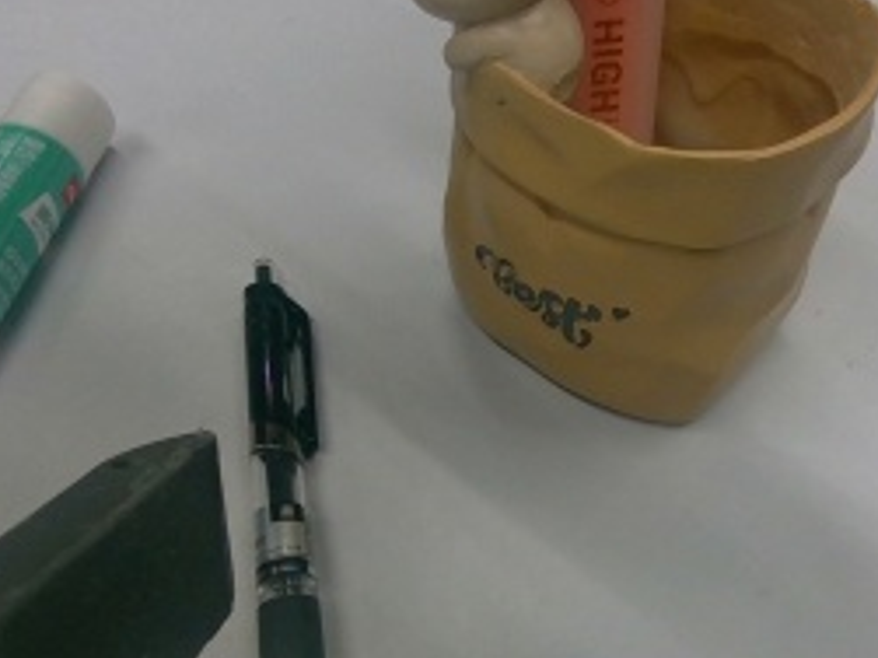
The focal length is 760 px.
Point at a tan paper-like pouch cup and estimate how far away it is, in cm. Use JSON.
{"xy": [631, 246], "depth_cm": 13.1}
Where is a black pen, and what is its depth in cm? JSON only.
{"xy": [281, 330], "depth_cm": 18.5}
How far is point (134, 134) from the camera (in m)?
0.245
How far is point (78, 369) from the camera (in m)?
0.190
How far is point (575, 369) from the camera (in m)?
0.166
